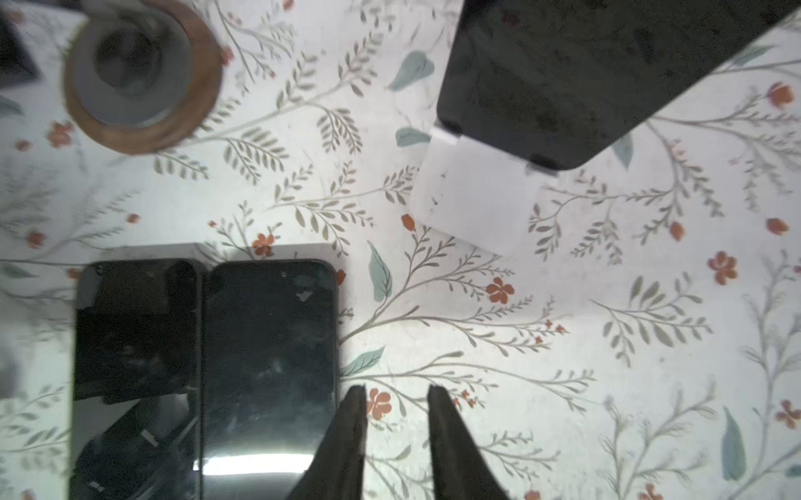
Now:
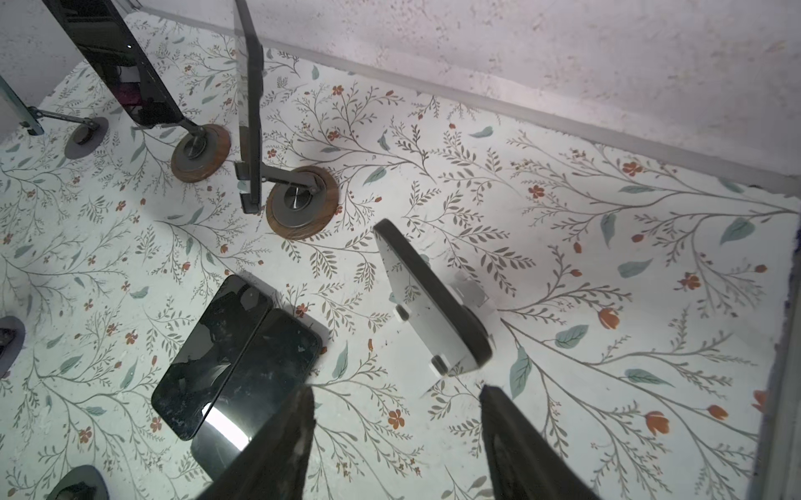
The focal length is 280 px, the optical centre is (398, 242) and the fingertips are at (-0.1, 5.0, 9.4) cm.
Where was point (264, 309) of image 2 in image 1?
[195, 281]
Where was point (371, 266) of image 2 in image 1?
[341, 112]
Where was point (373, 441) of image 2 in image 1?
[486, 339]
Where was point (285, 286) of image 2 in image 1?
[210, 227]
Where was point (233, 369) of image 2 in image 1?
[201, 402]
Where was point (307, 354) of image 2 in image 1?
[320, 295]
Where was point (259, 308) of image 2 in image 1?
[184, 286]
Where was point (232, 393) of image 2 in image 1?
[226, 435]
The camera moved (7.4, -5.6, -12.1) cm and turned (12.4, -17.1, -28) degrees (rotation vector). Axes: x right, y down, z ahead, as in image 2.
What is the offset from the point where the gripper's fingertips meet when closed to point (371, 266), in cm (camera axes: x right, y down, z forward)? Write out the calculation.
Same point in image 1: (341, 112)
Lens distortion: small
Corrected for the turn = (341, 112) rotated by (-12.4, 17.1, 28) degrees = (473, 186)
Parallax in x = 473 - 371 = 102 px
Pixels from centre = 473 - 398 = 75 px
Depth = (focal length * move right - pixels from centre * move ahead) / parallax = (280 * 7.4 - 75 * (-12.1)) / 102 = (2072 - (-907.5)) / 102 = 2979.5 / 102 = 29.2 cm
Right of the camera: about -2.7 cm
Down from the camera: about 2.3 cm
Offset = (right, down, depth) - fingertips = (-2.7, 2.3, 29.2) - (-0.1, 5.0, 9.4) = (-2.6, -2.7, 19.8) cm
Is that point where the fingertips would close? no
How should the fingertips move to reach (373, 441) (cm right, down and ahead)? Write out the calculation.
Same point in image 1: (486, 339)
Lens distortion: small
Corrected for the turn = (486, 339) rotated by (-12.4, 17.1, 28) degrees = (514, 494)
Parallax in x = 514 - 373 = 141 px
Pixels from centre = 514 - 398 = 116 px
Depth = (focal length * move right - pixels from centre * move ahead) / parallax = (280 * 7.4 - 116 * (-12.1)) / 141 = (2072 - (-1403.6)) / 141 = 3475.6 / 141 = 24.6 cm
Right of the camera: about -2.2 cm
Down from the camera: about 16.5 cm
Offset = (right, down, depth) - fingertips = (-2.2, 16.5, 24.6) - (-0.1, 5.0, 9.4) = (-2.1, 11.5, 15.2) cm
Is that point where the fingertips would close? no
